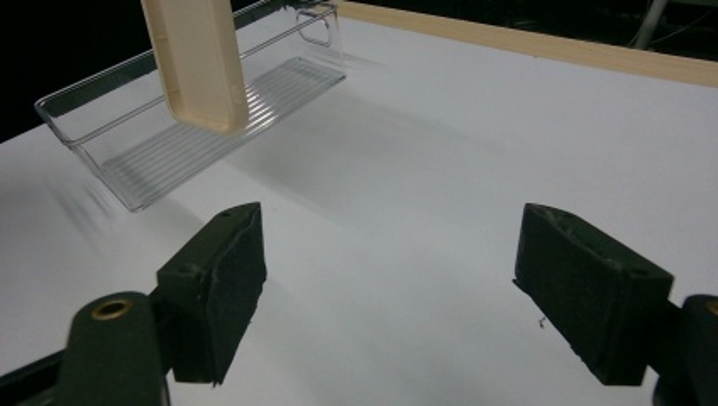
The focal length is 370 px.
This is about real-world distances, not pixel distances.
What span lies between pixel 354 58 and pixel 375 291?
30.5cm

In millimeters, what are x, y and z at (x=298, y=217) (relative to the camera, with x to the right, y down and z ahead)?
(-43, 11, 268)

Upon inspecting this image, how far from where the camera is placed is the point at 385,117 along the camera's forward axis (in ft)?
1.106

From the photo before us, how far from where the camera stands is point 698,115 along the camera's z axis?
0.279 meters

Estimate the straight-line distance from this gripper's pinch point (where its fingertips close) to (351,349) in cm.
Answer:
11.2

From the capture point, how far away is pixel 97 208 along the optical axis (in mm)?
306

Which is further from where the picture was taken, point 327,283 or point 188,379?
point 327,283

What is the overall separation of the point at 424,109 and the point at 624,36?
1687mm

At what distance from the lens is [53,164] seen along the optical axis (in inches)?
14.25

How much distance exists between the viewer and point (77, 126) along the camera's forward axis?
316 millimetres

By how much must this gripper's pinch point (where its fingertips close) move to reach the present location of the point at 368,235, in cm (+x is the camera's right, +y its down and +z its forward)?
(-0.2, 1.6, 13.5)

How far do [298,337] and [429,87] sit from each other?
0.266 m

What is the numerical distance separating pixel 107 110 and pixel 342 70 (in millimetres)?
229

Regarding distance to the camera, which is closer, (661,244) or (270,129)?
(661,244)

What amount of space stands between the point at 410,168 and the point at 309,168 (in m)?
0.083

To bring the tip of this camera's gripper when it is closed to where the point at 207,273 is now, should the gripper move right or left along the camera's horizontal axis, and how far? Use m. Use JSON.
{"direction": "left", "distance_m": 0.036}

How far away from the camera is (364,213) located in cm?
26.0

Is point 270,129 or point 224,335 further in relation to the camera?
point 270,129

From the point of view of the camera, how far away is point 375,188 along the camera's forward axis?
27.7cm

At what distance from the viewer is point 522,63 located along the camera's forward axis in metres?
0.368

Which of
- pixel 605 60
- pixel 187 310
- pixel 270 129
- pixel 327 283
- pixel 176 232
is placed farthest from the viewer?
pixel 605 60

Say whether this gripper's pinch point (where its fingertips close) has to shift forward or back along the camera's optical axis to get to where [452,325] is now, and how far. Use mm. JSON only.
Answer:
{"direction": "forward", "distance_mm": 85}

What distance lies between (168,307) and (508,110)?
317 millimetres

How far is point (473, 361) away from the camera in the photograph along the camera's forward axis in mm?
184

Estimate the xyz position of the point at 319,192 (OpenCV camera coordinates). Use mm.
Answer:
(-30, -8, 283)

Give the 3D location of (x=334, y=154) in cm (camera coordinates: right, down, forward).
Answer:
(-2.0, -4.0, 31.1)

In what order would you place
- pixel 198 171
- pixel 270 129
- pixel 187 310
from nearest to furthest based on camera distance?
pixel 187 310 → pixel 198 171 → pixel 270 129
